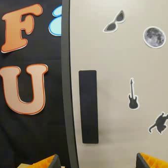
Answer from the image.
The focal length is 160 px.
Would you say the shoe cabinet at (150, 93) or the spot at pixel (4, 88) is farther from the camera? The spot at pixel (4, 88).
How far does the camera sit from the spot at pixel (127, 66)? 275mm.
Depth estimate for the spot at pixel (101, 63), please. 282mm.
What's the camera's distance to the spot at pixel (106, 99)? 286mm.
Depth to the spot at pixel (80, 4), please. 280mm.
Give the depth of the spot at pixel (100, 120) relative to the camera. 291mm.
